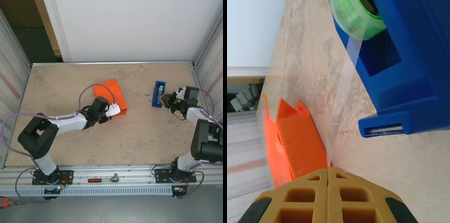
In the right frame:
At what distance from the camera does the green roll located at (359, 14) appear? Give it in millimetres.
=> 109 mm
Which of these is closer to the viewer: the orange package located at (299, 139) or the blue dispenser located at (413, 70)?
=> the blue dispenser
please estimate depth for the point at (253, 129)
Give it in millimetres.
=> 904 mm
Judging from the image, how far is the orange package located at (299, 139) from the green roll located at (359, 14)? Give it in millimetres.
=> 240 mm
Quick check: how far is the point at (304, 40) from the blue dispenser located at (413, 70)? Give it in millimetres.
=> 278 mm
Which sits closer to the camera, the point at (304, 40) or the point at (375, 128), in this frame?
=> the point at (375, 128)
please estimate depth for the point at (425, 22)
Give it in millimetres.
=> 109 mm
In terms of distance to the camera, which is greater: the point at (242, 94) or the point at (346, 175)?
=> the point at (242, 94)
